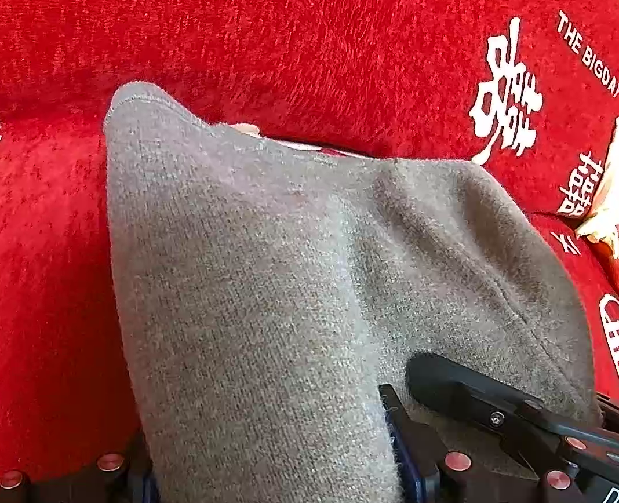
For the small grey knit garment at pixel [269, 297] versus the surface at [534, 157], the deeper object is the surface at [534, 157].
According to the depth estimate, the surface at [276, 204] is 13.5 cm from the camera.
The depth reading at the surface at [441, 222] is 17.5 cm.
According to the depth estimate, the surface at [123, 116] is 13.8 cm from the camera.
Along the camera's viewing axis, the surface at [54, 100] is 22.0 cm out.
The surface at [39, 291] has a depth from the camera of 15.2 cm.
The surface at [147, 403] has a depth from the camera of 7.7 cm.
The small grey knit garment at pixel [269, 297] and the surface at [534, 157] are 54.0 cm apart.
